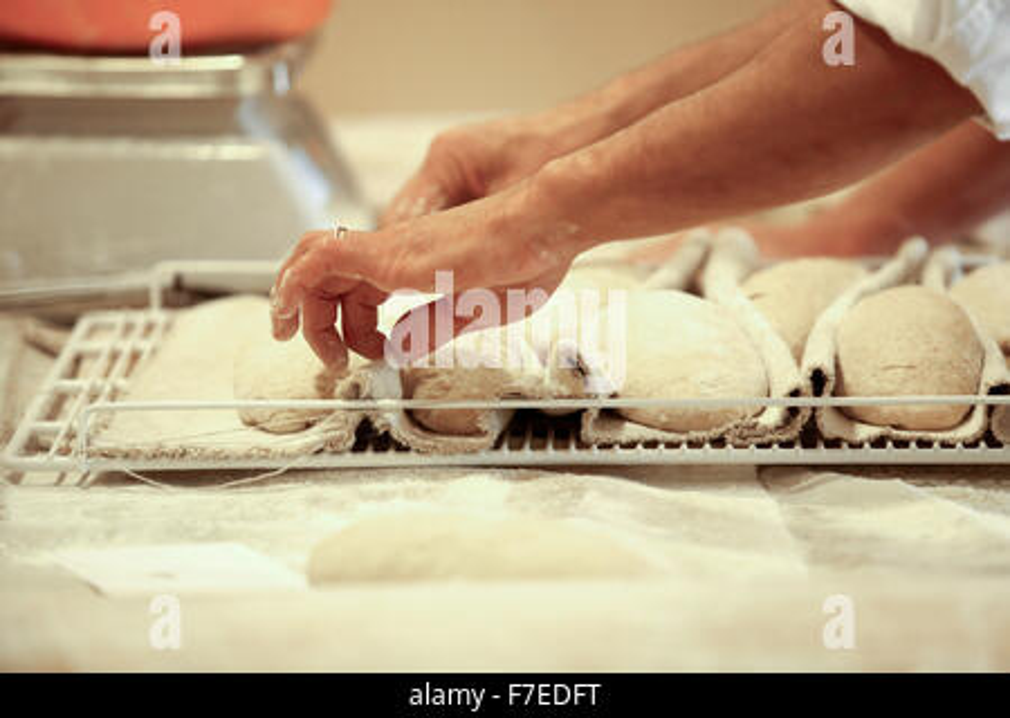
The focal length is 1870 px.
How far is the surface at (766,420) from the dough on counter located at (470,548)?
That's roughly 0.23 m.
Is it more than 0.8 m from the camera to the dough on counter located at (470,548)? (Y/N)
Y.
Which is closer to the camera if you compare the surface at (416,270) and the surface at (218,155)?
the surface at (416,270)
